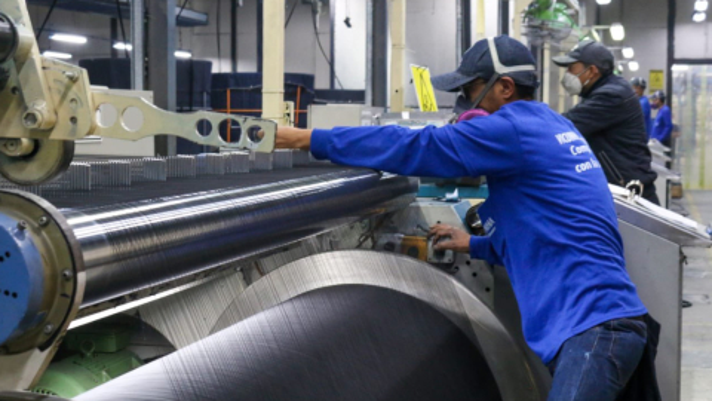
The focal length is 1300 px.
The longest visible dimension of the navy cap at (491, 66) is 0.3 metres.
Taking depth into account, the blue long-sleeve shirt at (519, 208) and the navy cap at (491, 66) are 0.4 metres apart.
